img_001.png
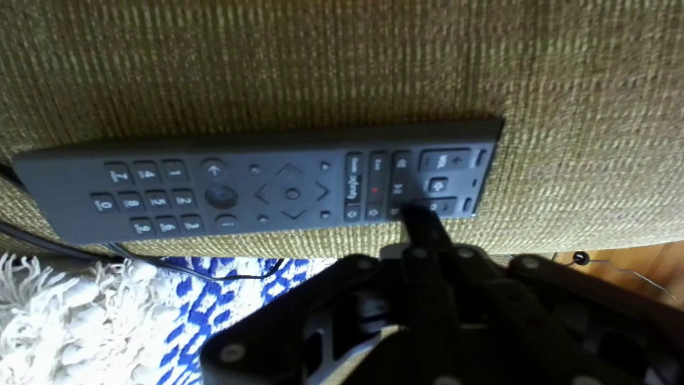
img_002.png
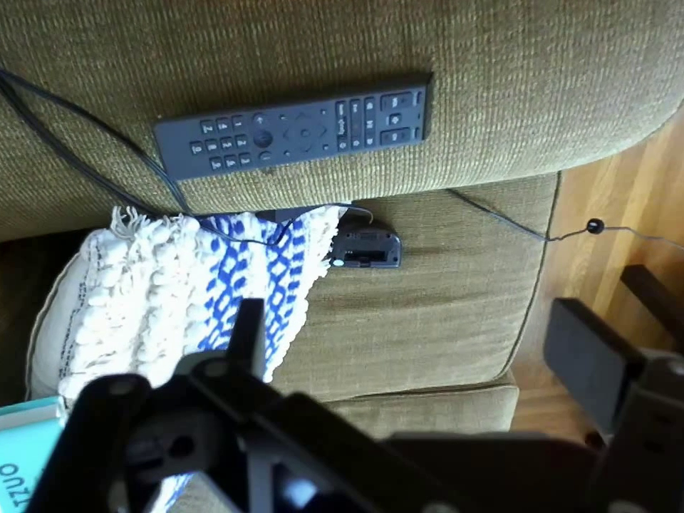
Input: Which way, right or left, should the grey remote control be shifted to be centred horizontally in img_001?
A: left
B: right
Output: B
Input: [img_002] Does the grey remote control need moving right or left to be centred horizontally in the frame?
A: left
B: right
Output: B
